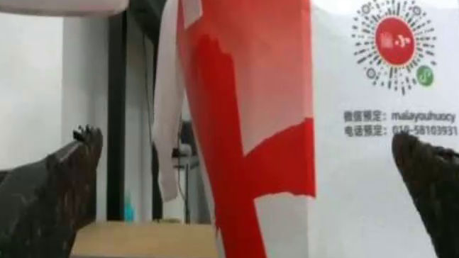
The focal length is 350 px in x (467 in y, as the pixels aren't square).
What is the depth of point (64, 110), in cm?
88.9
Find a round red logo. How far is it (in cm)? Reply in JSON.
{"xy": [394, 35], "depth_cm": 19.6}
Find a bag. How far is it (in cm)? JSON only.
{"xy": [321, 37], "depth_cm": 19.9}
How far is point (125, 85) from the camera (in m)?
1.03
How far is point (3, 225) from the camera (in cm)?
7.6
